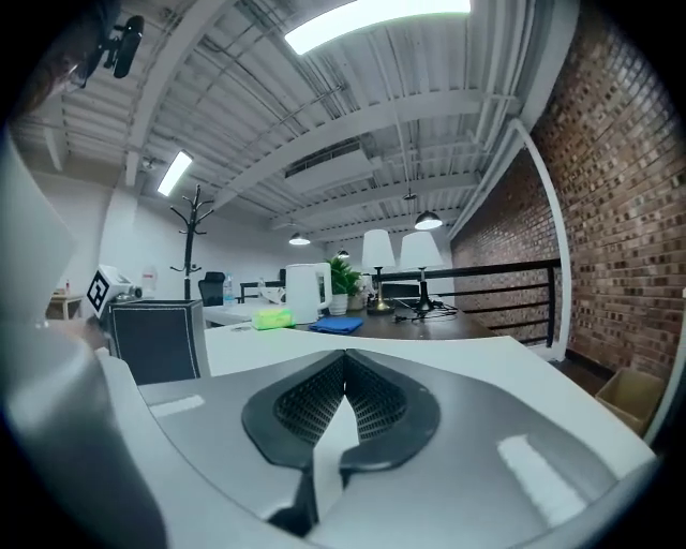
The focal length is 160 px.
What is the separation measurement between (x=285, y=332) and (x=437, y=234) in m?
5.742

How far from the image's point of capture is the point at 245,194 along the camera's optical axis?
330.7cm

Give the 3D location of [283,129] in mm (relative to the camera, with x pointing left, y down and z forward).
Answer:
(898, -2082, 1833)

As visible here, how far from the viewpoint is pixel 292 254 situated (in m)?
5.131

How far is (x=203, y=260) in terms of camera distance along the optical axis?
114.73 inches

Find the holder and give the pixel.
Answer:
(159,339)

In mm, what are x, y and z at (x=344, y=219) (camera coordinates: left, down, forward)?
(7, -1668, 5043)

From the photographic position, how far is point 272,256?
14.850 feet

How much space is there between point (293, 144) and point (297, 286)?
2485mm

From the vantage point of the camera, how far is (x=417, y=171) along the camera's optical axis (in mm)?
2924

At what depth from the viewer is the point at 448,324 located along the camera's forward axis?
0.441 m

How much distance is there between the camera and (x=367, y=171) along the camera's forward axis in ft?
8.039

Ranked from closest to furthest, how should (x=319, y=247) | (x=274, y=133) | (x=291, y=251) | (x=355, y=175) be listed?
(x=274, y=133) < (x=355, y=175) < (x=291, y=251) < (x=319, y=247)

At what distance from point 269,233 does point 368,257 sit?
4.569 meters

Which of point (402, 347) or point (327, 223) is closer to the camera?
point (402, 347)

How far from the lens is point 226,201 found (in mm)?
2801

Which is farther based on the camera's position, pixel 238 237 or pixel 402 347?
pixel 238 237

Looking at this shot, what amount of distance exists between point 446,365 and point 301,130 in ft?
9.572
